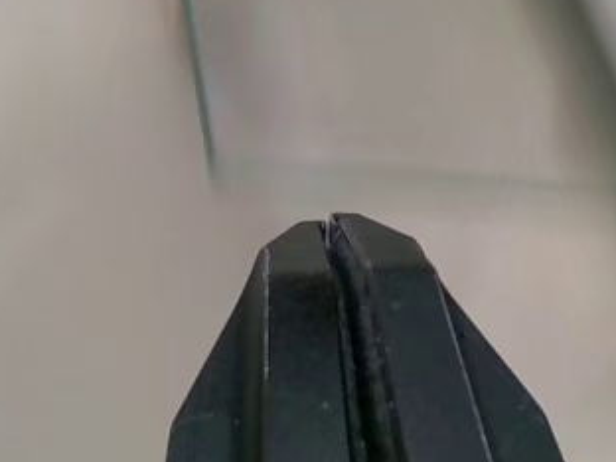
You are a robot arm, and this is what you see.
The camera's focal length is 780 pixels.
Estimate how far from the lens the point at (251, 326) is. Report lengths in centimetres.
7.2 cm from the camera.
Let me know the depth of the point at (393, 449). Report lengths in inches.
It's roughly 2.4 in from the lens.
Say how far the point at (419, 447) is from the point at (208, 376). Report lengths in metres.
It's about 0.020 m.
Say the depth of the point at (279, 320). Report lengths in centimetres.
It's roughly 7.1 cm from the lens.
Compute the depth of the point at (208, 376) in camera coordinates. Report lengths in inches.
It's about 2.7 in away.
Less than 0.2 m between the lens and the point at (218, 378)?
Yes
